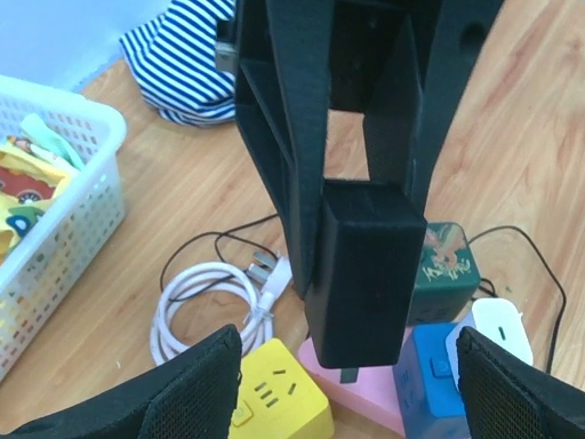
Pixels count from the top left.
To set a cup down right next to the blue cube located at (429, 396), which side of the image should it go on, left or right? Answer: Right.
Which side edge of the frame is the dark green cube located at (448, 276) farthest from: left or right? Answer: Left.
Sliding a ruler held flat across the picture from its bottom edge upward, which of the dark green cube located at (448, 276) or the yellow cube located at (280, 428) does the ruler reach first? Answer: The yellow cube.
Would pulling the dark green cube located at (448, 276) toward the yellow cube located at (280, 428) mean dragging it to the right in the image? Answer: No.
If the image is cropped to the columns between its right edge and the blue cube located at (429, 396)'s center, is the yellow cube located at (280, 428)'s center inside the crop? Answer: No.
